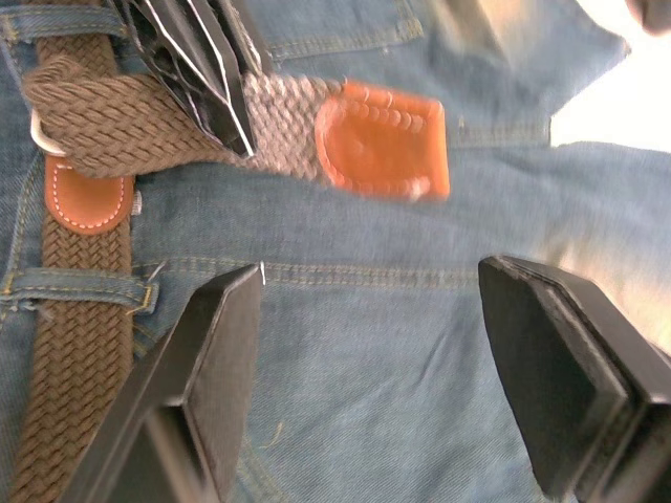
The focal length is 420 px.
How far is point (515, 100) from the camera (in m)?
0.28
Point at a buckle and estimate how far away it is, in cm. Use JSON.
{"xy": [196, 44], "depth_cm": 12.3}
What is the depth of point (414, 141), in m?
0.13
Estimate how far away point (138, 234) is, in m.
0.18
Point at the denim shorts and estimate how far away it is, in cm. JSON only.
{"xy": [381, 406], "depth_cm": 19.7}
